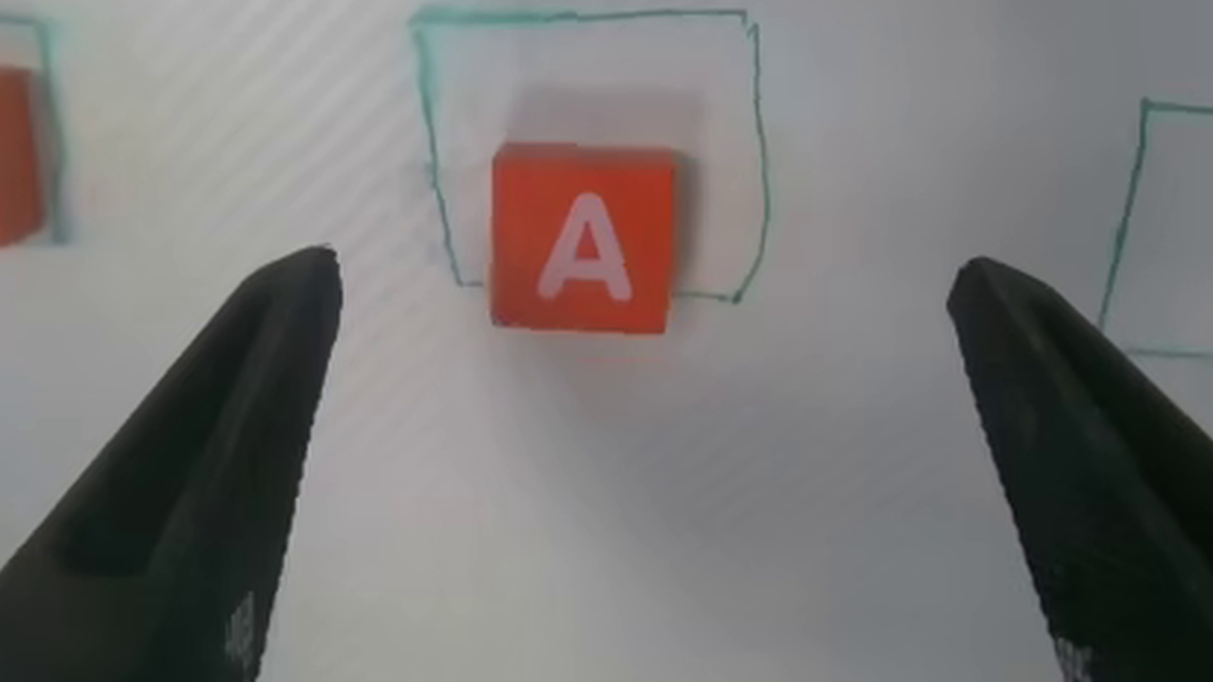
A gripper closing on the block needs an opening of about 3.0 cm.
